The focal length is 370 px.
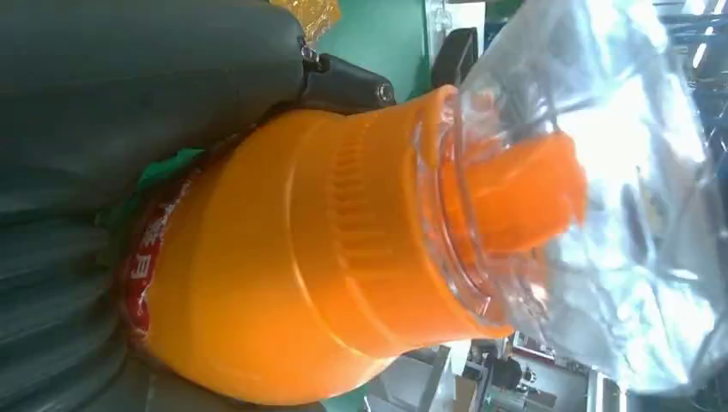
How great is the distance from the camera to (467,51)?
874 millimetres

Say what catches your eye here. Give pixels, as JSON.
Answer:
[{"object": "bottle", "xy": [300, 257]}]
